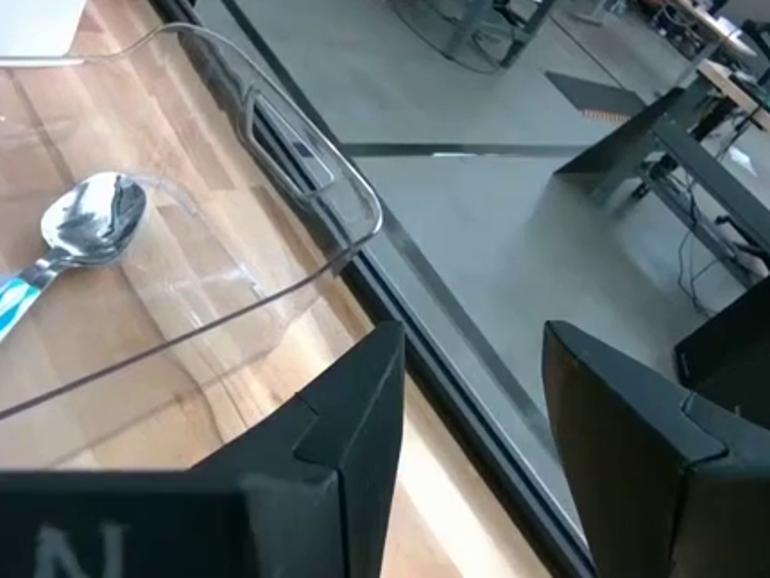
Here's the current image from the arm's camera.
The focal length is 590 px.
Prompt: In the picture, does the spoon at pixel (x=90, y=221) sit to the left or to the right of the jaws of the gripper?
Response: left

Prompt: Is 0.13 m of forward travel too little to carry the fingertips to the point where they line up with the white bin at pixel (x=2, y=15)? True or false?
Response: True.

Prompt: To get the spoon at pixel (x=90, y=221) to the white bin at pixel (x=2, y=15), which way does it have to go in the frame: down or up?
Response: up

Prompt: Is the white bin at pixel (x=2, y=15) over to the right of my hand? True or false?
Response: False.

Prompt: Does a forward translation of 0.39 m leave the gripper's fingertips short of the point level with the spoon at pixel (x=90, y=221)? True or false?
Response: False.

